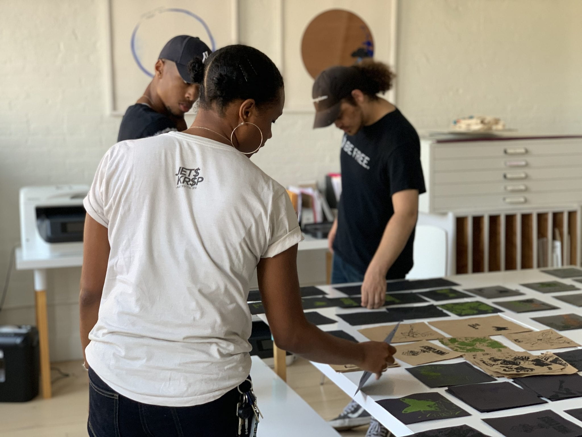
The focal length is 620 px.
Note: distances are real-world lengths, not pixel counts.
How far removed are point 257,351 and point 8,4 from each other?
2478 mm

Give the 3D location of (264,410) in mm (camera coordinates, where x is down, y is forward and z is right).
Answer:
(601, 1936, -82)

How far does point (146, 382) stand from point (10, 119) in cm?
294

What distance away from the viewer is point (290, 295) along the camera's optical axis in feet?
3.58

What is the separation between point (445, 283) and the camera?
2.27m

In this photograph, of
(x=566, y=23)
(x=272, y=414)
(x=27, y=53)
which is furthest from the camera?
(x=566, y=23)

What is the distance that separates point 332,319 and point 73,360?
2447mm

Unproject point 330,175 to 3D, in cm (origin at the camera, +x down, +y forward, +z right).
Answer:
(-28, 402, 26)

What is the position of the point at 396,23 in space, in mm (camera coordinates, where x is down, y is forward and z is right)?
(-1273, 4020, 691)

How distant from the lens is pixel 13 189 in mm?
3551

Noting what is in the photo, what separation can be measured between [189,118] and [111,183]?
286 centimetres

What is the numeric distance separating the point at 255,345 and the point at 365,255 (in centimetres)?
58

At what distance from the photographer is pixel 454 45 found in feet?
13.8

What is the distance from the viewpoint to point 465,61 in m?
4.26

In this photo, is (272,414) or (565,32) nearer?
(272,414)

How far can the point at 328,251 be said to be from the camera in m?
3.85

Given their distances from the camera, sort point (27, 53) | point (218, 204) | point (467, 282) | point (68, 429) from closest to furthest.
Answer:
point (218, 204), point (467, 282), point (68, 429), point (27, 53)

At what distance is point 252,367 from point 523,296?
983 millimetres

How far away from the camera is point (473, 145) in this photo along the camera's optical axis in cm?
353

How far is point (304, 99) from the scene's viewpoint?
3.98m

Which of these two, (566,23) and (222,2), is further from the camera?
(566,23)

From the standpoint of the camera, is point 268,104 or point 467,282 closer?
point 268,104

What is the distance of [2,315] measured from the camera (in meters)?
3.62
